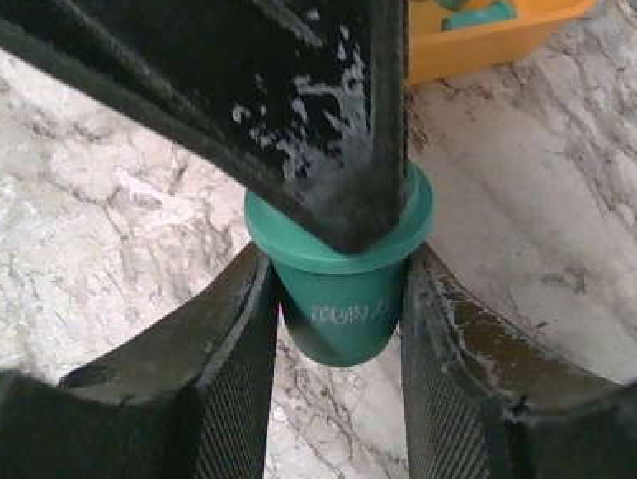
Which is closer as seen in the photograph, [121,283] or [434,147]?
[121,283]

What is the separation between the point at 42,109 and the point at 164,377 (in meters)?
0.29

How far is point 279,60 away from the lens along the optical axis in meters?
0.09

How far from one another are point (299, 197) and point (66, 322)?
0.737 ft

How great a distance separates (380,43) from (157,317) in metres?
0.24

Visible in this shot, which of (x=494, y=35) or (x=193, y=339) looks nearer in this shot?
(x=193, y=339)

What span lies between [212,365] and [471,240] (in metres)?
0.29

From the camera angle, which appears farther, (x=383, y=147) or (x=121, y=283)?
(x=121, y=283)

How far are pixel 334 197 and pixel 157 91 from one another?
0.03 m

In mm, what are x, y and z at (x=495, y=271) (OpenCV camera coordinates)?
(98, 17, 355)

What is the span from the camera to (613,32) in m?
0.46

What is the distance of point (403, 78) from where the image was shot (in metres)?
0.09

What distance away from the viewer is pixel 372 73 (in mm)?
86

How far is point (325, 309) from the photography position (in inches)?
4.74

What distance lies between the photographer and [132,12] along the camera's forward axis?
0.273 ft

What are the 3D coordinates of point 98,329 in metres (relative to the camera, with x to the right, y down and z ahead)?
(-0.097, 0.039, 0.294)

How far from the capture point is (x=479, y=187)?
37.4 cm

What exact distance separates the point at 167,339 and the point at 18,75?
0.29 m

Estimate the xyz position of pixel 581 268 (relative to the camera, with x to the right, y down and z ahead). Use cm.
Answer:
(15.2, 1.7, 37.0)

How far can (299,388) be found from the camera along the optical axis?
0.278 feet

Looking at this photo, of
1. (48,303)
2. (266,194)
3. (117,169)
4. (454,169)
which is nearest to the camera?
(266,194)

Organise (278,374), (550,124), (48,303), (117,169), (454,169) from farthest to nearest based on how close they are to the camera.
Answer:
(550,124)
(454,169)
(117,169)
(48,303)
(278,374)

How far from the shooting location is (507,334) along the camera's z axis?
0.294 feet
